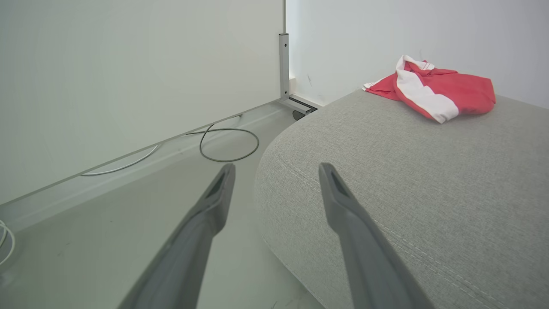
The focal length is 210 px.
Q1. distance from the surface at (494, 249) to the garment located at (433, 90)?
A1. 257 mm

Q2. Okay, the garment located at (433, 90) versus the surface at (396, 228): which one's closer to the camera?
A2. The surface at (396, 228)

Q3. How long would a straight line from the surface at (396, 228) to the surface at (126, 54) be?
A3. 737 mm

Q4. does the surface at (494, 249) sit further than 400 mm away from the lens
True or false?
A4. False

